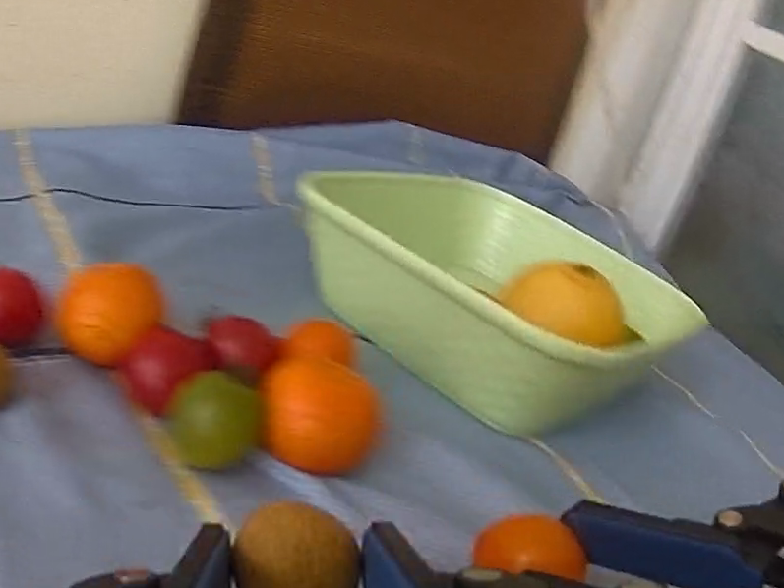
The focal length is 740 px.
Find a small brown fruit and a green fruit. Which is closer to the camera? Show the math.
Small brown fruit: pixel (297, 558), depth ≈ 13.7 cm
Green fruit: pixel (215, 416), depth ≈ 21.5 cm
Depths: 13.7 < 21.5
Closer to the camera: small brown fruit
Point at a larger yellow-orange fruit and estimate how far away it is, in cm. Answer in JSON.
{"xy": [571, 301], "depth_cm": 28.8}
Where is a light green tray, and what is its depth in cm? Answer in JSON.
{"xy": [406, 278], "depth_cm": 28.9}
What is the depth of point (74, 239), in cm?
32.3
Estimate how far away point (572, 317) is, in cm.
28.5
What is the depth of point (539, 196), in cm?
59.2
